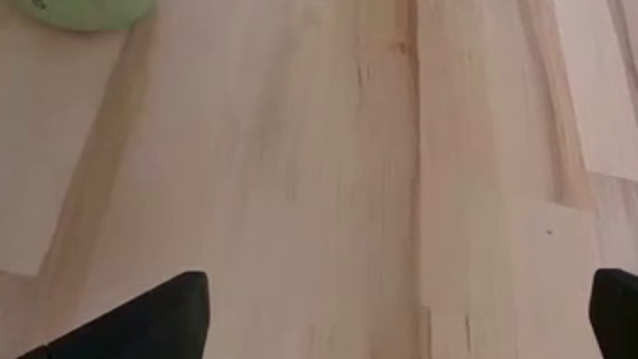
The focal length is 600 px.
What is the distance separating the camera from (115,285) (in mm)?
209

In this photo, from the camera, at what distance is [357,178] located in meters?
0.261

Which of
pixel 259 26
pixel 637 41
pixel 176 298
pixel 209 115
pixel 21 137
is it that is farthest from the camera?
pixel 637 41

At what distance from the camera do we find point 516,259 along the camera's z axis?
0.260 m

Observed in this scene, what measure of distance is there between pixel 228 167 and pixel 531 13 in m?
0.222

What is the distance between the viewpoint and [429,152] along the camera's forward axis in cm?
27.9

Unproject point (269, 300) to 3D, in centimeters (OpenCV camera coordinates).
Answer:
(-1.8, 4.5, 22.1)

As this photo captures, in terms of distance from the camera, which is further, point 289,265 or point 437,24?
point 437,24

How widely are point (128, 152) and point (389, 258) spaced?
111mm

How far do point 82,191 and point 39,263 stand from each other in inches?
1.20

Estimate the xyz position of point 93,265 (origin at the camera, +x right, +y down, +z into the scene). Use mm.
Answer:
(-78, 30, 211)

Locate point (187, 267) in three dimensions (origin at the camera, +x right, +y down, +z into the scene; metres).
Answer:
(-0.047, 0.032, 0.220)

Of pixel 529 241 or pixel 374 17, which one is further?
pixel 374 17

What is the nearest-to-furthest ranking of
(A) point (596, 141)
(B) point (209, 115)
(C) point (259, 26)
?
(B) point (209, 115) → (C) point (259, 26) → (A) point (596, 141)

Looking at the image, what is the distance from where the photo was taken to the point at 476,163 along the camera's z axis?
0.929 feet

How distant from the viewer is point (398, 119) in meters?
0.284

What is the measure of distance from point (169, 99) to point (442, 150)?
12.6 centimetres

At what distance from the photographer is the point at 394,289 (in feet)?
0.778

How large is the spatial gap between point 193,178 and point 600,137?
0.717 ft

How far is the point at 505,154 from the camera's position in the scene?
29.2 cm

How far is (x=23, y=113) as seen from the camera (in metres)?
0.234

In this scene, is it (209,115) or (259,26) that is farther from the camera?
(259,26)

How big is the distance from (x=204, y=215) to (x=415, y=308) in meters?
0.090
